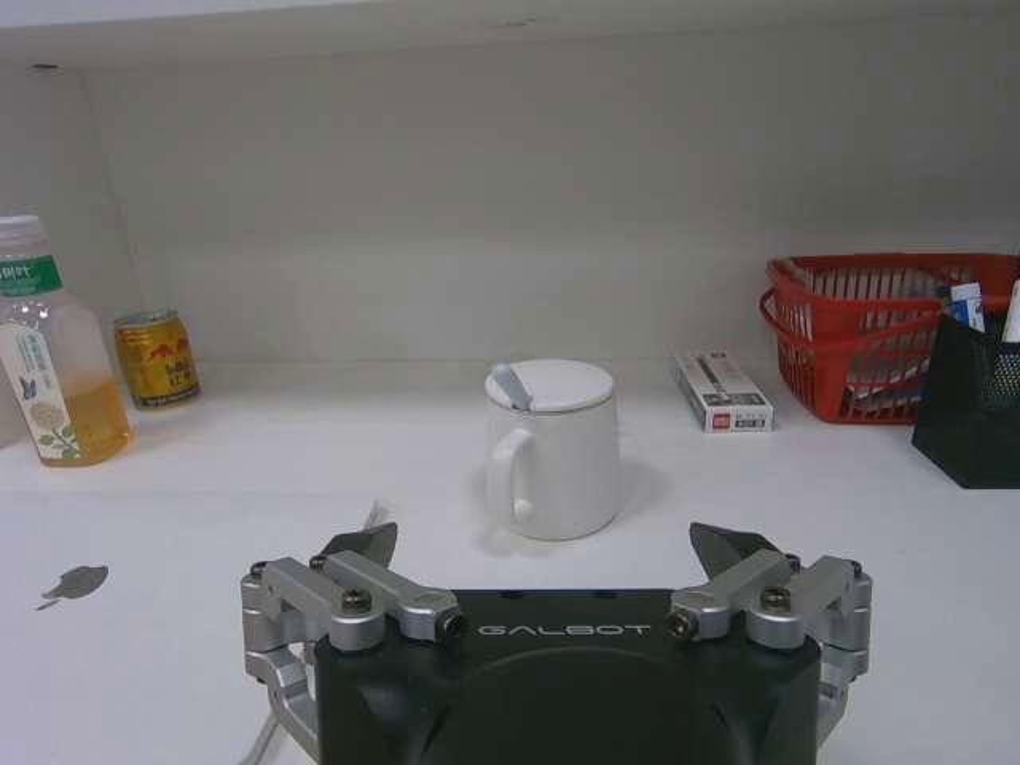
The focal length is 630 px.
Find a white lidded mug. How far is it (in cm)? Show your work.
Position in the image: (549, 448)
Opposite edges: (553, 359), (553, 541)
Apparent size = 541 - 359 = 182 px
Physical size ≈ 12.2 cm
Depth = focal length · physical size / apparent size = 630 · 12.2 / 182 = 42.2 cm
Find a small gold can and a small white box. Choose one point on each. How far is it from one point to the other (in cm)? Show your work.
Small gold can: pixel (158, 356), depth ≈ 62.0 cm
Small white box: pixel (724, 392), depth ≈ 56.5 cm
Difference in the image plane ≈ 54.2 cm
Depth difference = 62.0 - 56.5 = 5.5 cm
Total distance = √(difference in the image plane² + depth difference²) = √(54.2² + 5.5²) = 54.5 cm
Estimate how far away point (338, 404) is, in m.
0.64
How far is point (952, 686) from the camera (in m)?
0.29
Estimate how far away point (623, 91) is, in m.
0.61
